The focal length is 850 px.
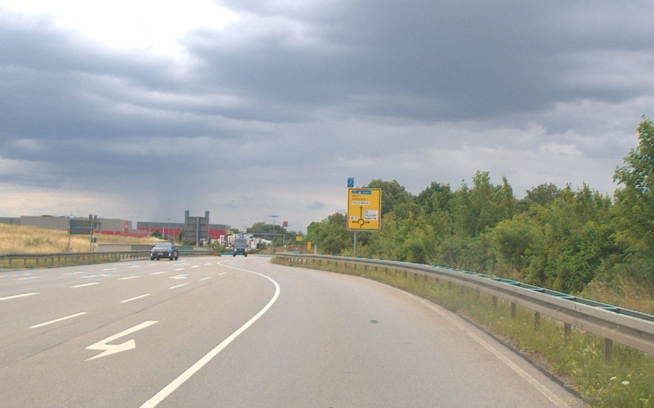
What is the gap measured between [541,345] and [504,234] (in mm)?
21676

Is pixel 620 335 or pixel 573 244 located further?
pixel 573 244

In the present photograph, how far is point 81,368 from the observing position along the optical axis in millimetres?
10181

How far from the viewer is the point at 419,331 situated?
14.4 m

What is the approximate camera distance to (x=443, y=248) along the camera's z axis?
1597 inches

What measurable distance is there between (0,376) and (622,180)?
57.8ft

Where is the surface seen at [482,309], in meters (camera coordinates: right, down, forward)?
(3.09, 2.00, 16.76)

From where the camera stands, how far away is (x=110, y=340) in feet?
42.5

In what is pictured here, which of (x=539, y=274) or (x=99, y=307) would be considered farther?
(x=539, y=274)

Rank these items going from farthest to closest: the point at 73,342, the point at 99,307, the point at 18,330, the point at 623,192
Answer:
the point at 623,192 > the point at 99,307 > the point at 18,330 > the point at 73,342

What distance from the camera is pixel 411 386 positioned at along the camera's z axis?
29.3 feet

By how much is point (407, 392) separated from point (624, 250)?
1818cm

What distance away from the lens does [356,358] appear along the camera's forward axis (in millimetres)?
11086

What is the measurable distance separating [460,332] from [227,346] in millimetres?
4082

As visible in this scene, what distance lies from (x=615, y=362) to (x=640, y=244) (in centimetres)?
1460

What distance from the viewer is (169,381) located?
30.4 feet

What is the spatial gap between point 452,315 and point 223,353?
6908 mm

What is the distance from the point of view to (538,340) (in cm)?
1203

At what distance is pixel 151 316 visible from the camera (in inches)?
675

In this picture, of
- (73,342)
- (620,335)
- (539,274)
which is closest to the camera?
(620,335)

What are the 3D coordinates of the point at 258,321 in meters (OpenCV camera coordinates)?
(-1.28, 2.10, 16.00)

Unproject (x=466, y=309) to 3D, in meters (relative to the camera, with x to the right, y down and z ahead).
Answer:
(2.96, 2.13, 17.95)

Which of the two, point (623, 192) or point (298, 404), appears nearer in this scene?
point (298, 404)
